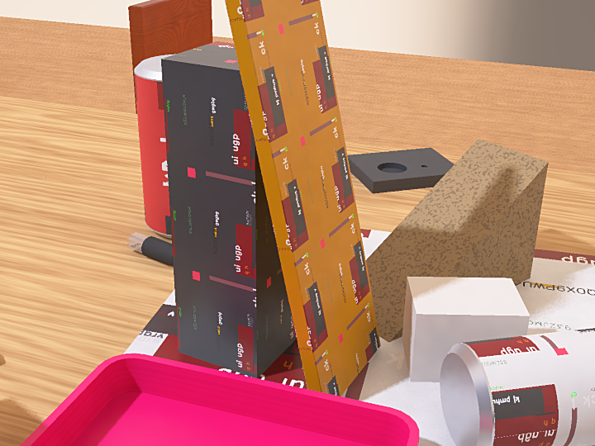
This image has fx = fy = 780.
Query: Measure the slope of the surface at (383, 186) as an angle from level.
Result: About 90°.
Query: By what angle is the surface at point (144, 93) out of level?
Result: About 90°.
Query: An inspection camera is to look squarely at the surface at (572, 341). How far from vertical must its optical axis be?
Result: About 1°.
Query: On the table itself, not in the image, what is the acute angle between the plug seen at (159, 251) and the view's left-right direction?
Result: About 36°.
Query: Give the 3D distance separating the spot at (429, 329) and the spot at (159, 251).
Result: About 20.7 centimeters.
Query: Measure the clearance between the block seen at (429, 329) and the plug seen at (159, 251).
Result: About 16.6 centimeters.
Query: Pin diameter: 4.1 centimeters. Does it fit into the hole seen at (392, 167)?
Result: No.
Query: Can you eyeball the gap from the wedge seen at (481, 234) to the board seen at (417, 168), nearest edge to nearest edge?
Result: About 11.5 centimeters.
